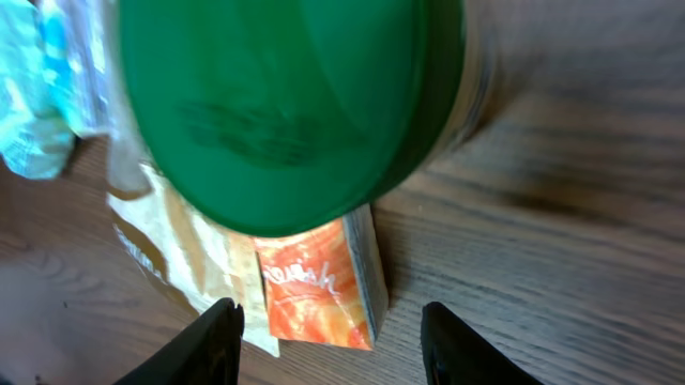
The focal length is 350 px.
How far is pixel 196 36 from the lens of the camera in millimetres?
60

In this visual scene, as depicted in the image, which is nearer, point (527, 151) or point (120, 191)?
point (527, 151)

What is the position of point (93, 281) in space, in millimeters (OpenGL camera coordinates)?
(-209, -77, -292)

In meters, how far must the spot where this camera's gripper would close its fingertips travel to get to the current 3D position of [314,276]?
0.04

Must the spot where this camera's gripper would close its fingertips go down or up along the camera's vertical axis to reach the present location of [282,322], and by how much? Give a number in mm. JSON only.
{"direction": "down", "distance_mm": 20}

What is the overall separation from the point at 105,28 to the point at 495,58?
0.18 metres

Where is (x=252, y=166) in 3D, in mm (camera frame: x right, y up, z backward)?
(-15, 4, -61)

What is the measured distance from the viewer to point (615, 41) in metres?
0.10

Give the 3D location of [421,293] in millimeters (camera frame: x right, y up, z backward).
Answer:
(34, -43, -144)

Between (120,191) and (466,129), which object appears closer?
(466,129)

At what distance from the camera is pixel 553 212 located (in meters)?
0.11

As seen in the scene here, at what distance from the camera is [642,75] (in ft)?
0.31

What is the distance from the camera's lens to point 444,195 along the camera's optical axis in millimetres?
130

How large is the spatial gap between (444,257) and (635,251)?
5.8 centimetres

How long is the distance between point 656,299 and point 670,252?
1.6 cm

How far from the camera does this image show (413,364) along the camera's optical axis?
15.4 cm

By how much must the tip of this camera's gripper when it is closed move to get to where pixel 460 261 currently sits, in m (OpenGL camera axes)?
(0.047, 0.008, -0.038)

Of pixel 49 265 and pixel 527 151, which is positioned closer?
pixel 527 151

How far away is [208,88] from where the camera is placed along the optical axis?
2.42 inches

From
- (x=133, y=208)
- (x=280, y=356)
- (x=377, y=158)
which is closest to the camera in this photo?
(x=377, y=158)

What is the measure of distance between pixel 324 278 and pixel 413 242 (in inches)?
1.55

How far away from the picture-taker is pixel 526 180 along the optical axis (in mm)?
115

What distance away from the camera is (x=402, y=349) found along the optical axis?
154 millimetres

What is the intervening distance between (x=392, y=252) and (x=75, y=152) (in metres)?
0.25

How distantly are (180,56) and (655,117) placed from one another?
0.400 feet

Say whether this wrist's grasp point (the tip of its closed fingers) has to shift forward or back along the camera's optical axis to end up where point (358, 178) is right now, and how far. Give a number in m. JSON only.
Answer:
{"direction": "back", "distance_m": 0.043}

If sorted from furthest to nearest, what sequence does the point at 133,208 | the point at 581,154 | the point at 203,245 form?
the point at 133,208 > the point at 203,245 > the point at 581,154
